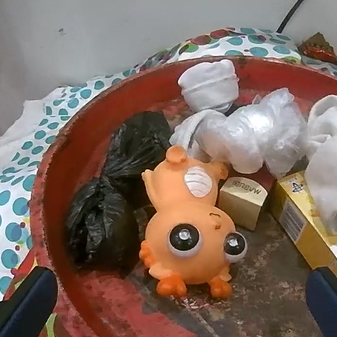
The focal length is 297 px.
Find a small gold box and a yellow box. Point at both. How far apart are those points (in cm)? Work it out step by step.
Small gold box: pixel (242, 199), depth: about 17.9 cm
Yellow box: pixel (326, 242), depth: about 15.2 cm
Offset in the image plane: about 5.1 cm
Depth offset = 17.9 - 15.2 = 2.7 cm
Distance = sqrt(offset in the image plane^2 + depth offset^2) = sqrt(5.1^2 + 2.7^2) = 5.8 cm
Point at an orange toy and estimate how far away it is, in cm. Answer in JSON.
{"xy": [191, 228], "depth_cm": 14.3}
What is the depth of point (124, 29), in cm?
50.5
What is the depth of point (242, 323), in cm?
15.2
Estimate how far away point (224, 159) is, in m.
0.176
